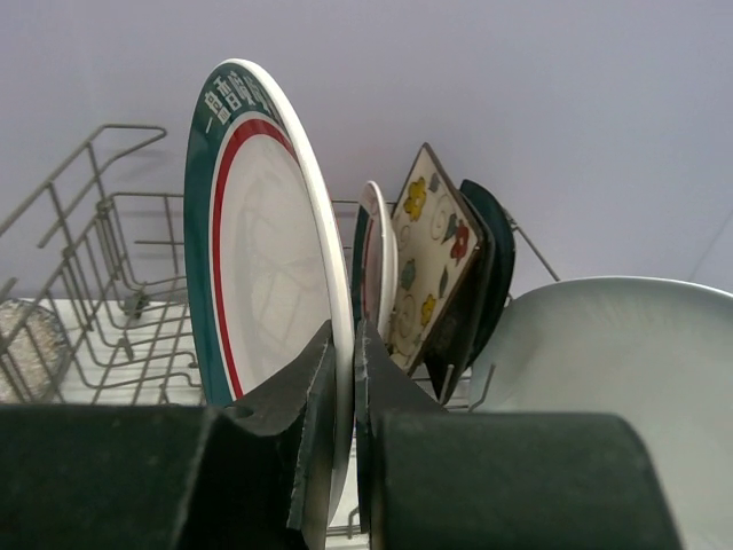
Let me check the distance from the spot at pixel (262, 266) to the spot at pixel (179, 290). (in millimeters)
Answer: around 416 mm
Give me the depth of the spot at pixel (179, 290). (in millimeters)
Answer: around 595 mm
The spot at pixel (9, 146) or the spot at pixel (682, 224): which one is nearer the camera?
Answer: the spot at pixel (9, 146)
Can you tell how far the spot at pixel (165, 190) is from the camera, in millimeters?
Answer: around 534 mm
how far away is the spot at pixel (262, 266) from the camera in this shot
(in millimeters)
Answer: around 229 mm
How distant is the spot at pixel (682, 224) from the spot at pixel (9, 146), in millimeters?
Answer: around 850 mm
Which of the two, the spot at pixel (164, 399) or the spot at pixel (244, 334), is further from the camera?
Answer: the spot at pixel (164, 399)
